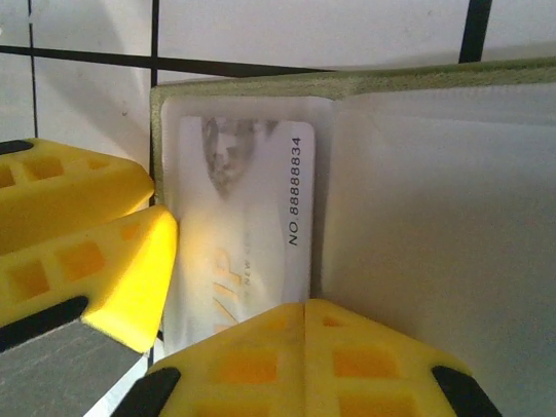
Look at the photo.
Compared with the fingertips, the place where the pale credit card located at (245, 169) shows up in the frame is higher.
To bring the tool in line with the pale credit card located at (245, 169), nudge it left.
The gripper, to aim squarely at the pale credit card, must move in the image up.
